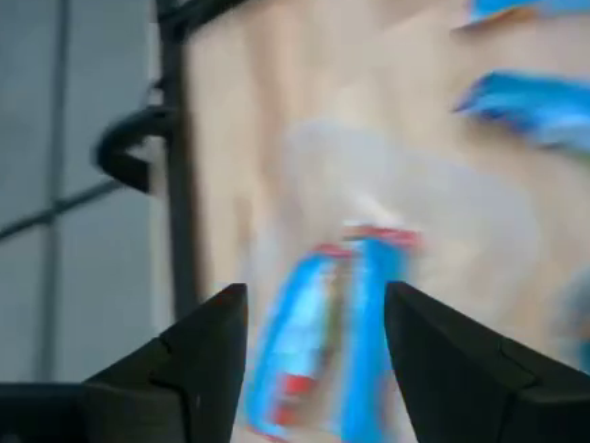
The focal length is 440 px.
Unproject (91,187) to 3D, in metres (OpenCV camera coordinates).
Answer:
(-0.844, -0.140, 1.781)

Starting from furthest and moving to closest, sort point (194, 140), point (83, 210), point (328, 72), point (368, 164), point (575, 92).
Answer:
point (83, 210) > point (194, 140) > point (328, 72) > point (368, 164) > point (575, 92)

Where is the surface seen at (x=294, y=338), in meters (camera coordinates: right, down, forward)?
(-0.001, 0.069, 0.260)

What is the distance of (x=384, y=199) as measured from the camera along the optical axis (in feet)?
0.945

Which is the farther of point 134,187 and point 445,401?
point 134,187

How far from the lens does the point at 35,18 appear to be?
7.870 ft

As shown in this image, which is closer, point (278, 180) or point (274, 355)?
point (274, 355)

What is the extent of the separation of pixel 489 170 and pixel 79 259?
174.0 centimetres

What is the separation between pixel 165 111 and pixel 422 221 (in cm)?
23.6

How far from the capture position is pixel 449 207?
0.877 ft

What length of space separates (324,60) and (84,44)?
216.0 cm

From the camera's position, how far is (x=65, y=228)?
1793 mm

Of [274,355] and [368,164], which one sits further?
[368,164]

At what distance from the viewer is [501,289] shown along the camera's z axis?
24.3 cm

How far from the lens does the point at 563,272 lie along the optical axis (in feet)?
0.759

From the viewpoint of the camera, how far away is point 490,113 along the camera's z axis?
25.9 centimetres

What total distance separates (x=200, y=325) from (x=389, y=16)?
0.310 metres

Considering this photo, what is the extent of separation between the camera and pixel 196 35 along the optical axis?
419 millimetres

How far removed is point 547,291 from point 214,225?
0.231 m

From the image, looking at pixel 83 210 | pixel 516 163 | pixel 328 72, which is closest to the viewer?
pixel 516 163

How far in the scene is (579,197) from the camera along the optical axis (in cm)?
23.7

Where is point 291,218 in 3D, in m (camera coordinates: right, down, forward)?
(-0.003, -0.002, 0.317)

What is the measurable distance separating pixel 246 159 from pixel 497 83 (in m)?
0.184
